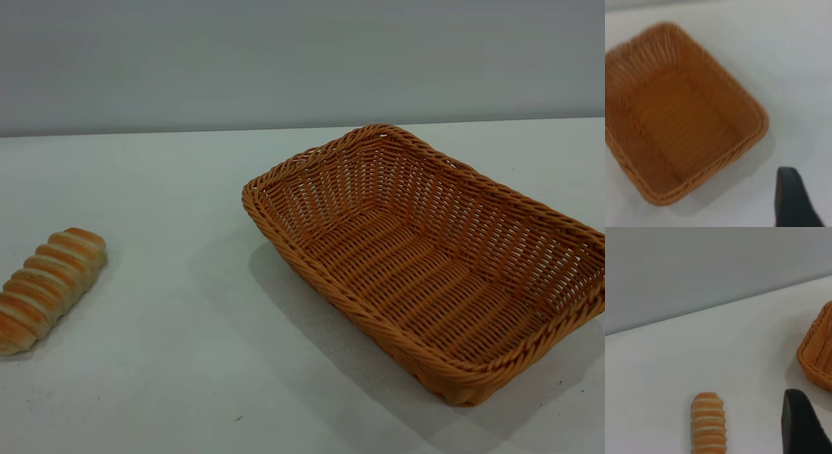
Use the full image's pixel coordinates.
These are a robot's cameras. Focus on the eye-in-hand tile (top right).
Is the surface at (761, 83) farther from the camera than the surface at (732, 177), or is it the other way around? The surface at (761, 83)
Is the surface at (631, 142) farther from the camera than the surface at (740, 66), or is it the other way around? The surface at (740, 66)
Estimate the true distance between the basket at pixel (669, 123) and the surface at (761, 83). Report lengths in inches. About 6.9 inches
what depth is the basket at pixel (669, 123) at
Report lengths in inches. About 19.4 inches
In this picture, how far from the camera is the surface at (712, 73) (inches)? About 17.5 inches
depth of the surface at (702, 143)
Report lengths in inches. About 18.3 inches
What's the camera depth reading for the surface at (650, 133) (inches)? About 19.2 inches
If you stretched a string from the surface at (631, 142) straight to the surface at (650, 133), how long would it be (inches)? About 1.7 inches
